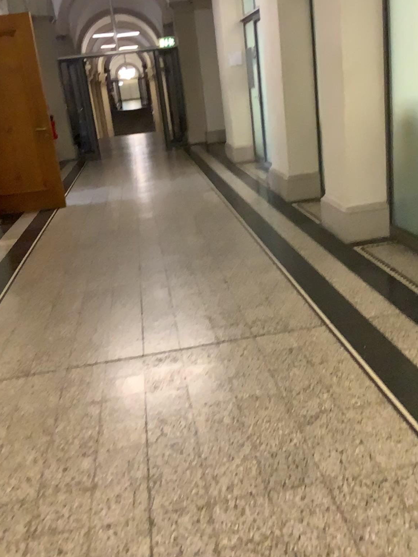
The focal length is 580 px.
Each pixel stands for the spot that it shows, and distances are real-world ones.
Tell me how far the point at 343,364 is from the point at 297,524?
1.06 m

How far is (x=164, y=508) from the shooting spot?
199cm

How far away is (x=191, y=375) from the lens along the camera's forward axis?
2.85 metres

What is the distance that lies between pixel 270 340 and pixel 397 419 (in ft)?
3.08

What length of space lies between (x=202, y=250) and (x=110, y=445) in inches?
103

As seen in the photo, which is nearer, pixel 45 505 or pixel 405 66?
pixel 45 505

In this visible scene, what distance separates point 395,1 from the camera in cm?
405

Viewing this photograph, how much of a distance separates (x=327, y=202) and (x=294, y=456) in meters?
2.96

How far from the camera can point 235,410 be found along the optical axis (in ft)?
8.22

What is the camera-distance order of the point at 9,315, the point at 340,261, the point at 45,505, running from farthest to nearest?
the point at 340,261 → the point at 9,315 → the point at 45,505

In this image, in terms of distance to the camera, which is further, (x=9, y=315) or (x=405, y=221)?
(x=405, y=221)

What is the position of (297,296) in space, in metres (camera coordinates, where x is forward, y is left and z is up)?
(3.65, -0.56, -0.12)

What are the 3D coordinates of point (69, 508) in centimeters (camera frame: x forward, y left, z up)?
(204, 48, -80)

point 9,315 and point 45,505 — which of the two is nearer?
point 45,505

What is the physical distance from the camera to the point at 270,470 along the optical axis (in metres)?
2.11

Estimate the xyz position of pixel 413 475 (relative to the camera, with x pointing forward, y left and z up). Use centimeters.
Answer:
(200, -70, -67)

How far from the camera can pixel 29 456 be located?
7.72 feet

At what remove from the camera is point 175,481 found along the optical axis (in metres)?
2.11

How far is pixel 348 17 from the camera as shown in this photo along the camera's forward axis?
13.4 feet

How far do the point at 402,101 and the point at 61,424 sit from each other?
3.17 meters

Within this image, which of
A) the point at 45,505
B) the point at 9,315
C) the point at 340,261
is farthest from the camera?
the point at 340,261

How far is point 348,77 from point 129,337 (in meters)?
2.51

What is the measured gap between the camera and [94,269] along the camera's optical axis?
4.65 m
